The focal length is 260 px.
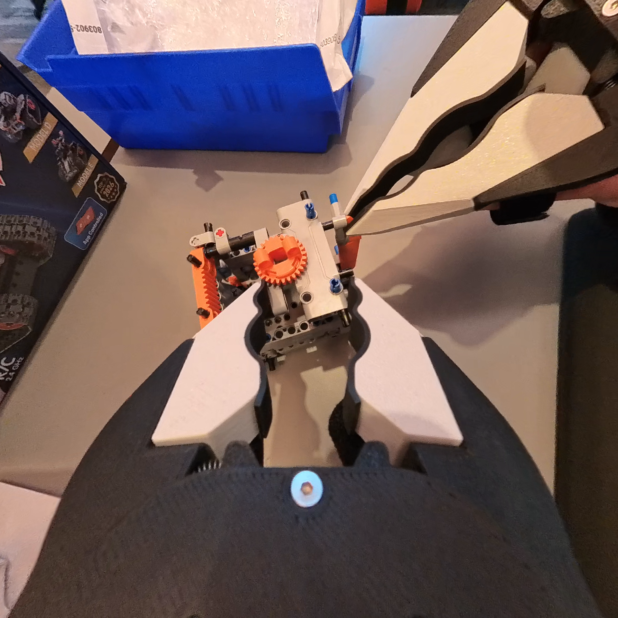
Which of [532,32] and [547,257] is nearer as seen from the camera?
[532,32]

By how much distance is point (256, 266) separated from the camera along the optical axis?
0.139 metres

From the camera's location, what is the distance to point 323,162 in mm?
284

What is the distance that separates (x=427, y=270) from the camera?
23.3 cm

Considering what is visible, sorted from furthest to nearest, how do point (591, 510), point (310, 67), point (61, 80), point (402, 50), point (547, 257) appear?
point (402, 50), point (61, 80), point (547, 257), point (310, 67), point (591, 510)

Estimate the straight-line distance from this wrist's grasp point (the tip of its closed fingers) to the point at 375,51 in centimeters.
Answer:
35.9

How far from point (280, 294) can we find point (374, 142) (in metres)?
0.241

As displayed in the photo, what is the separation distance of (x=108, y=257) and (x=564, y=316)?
0.431 meters

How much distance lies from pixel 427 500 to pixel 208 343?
74mm

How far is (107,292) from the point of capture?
0.271 metres

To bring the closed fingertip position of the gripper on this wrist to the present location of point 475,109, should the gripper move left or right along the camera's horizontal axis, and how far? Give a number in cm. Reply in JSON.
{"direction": "right", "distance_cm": 7.2}

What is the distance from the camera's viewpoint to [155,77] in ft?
0.751

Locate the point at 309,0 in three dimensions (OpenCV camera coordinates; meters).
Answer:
(0.000, -0.243, 0.204)

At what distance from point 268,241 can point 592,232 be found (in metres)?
0.260

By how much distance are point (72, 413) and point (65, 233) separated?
0.574 ft

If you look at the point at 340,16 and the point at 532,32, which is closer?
the point at 532,32

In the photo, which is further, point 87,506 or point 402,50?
point 402,50

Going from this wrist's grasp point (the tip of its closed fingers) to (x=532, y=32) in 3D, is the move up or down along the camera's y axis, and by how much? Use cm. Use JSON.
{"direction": "up", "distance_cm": 9.4}

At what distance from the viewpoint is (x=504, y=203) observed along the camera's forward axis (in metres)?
0.119

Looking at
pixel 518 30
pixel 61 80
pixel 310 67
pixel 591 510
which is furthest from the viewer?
pixel 61 80

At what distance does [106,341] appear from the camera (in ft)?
0.832

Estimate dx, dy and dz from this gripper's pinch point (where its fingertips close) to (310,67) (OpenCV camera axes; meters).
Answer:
(0.001, -0.170, 0.048)

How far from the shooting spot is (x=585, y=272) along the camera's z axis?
20.2cm

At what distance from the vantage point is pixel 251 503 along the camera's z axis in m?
0.047

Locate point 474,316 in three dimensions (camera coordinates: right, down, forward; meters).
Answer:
(0.138, 0.007, 0.216)

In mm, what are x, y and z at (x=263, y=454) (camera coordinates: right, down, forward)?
(-36, 115, 206)

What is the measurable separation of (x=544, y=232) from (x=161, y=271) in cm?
36.4
